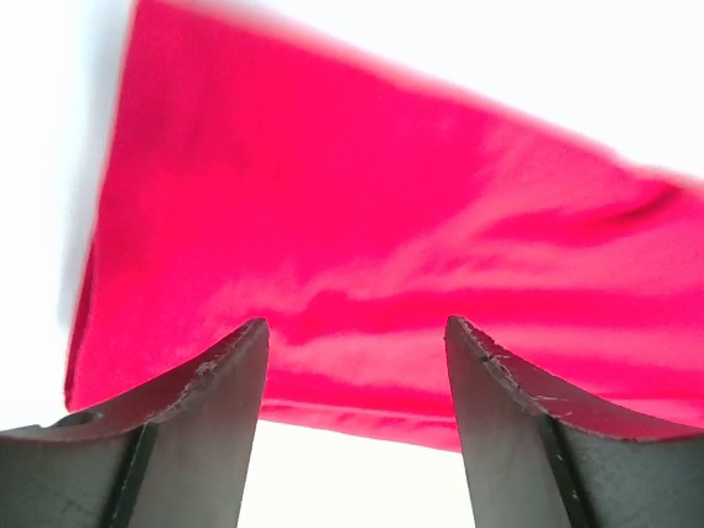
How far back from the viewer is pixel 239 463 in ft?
0.380

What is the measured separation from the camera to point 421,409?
0.758 feet

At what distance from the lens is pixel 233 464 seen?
11.1 centimetres

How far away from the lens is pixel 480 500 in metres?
0.110

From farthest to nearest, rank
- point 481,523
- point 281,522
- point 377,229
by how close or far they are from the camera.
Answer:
point 281,522 > point 377,229 > point 481,523

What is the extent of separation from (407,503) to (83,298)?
0.196 metres

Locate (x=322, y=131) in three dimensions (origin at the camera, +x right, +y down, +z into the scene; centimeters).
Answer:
(-1.0, -4.6, 16.8)

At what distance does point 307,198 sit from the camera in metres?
0.178

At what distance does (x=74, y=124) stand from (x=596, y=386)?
25.4cm

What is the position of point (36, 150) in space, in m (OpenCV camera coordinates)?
(-0.106, -0.038, 0.163)

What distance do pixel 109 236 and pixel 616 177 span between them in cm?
19.7

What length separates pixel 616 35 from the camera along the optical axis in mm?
173

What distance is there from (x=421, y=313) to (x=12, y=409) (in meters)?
0.179

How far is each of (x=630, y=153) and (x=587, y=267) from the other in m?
0.050

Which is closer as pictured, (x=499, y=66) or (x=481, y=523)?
(x=481, y=523)

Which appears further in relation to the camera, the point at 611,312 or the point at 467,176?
the point at 611,312

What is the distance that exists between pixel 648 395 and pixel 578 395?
201 mm

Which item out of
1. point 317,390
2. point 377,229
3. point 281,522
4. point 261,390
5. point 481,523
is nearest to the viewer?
point 481,523

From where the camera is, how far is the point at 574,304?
21.6cm

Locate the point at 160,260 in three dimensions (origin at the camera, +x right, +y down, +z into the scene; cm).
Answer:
(-7.2, -0.1, 18.3)

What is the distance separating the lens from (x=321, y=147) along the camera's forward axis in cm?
17.1

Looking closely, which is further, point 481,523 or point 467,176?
point 467,176

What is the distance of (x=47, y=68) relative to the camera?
0.154 meters
